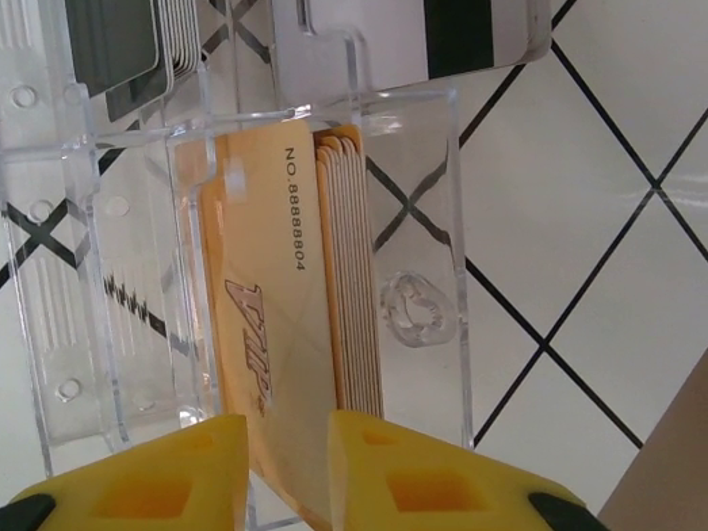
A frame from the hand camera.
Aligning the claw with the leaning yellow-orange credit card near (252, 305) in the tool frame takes 0.8 cm left and 0.3 cm up.
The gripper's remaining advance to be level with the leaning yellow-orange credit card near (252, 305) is 3.8 cm.
